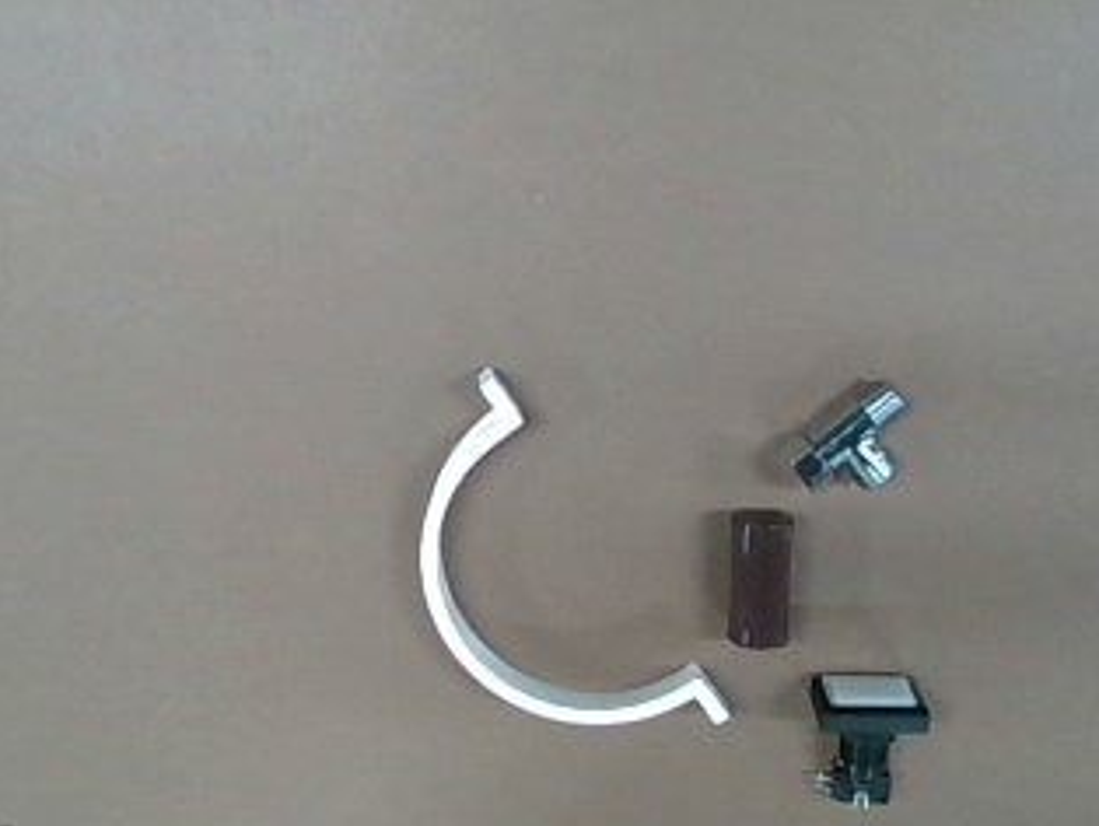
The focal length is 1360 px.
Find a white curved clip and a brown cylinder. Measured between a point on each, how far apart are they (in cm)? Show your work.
White curved clip: at (512, 684), depth ~ 64.6 cm
Brown cylinder: at (761, 533), depth ~ 62.2 cm
Offset across the image ~ 13.6 cm
Depth offset = 64.6 - 62.2 = 2.4 cm
Straight-line distance = sqrt(offset across the image**2 + depth offset**2) = sqrt(13.6**2 + 2.4**2) = 13.8 cm
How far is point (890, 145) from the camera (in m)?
0.615
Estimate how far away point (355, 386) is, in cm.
64.4
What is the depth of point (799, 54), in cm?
61.0
